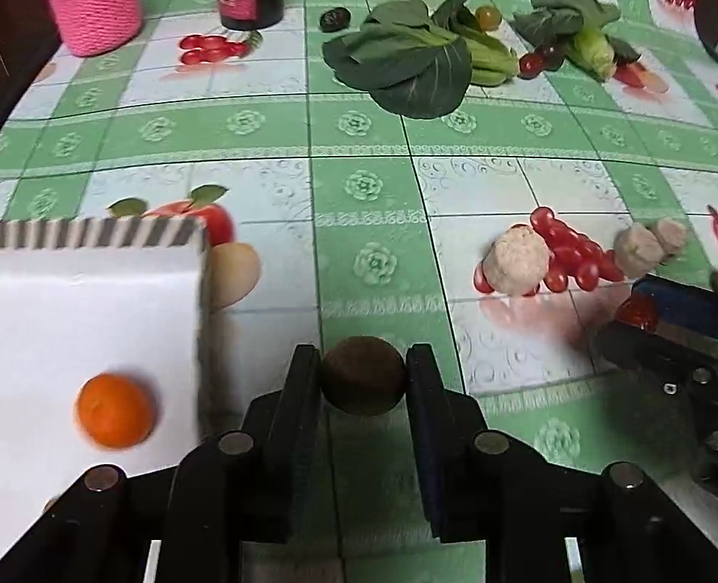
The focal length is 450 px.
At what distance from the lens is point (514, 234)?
20.4cm

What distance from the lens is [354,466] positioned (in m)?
0.168

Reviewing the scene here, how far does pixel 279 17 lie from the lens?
0.323 meters

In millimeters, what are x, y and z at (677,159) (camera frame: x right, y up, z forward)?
(254, 97, 280)

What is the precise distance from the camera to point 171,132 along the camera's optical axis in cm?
24.9

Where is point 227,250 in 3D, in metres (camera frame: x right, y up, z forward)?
(-0.064, 0.019, 0.211)

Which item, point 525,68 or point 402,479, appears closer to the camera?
point 402,479

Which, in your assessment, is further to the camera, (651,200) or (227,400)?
(651,200)

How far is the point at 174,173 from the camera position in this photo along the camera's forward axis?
0.233 metres

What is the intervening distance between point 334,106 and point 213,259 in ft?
0.428

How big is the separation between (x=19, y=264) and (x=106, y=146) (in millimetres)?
104

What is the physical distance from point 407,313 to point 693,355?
12.3 centimetres

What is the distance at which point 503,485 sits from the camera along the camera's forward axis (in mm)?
70

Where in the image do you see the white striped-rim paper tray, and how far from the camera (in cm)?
(20, 319), 17.2 cm

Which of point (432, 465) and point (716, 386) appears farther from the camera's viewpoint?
point (716, 386)

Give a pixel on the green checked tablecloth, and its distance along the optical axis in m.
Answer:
(369,144), 0.254 m

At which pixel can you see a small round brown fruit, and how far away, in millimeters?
[362, 375], 114 millimeters

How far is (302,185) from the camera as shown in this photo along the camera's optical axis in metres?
0.234

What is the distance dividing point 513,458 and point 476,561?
10.6cm

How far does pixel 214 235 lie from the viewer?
0.215 metres
